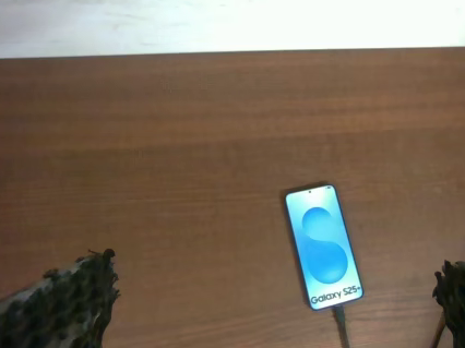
> right shift needed to reach the phone?
Yes.
> How deep is the phone relative to the fingertips, in the gripper's pointing direction, in centimetres? Roughly is fine.
Roughly 30 centimetres.
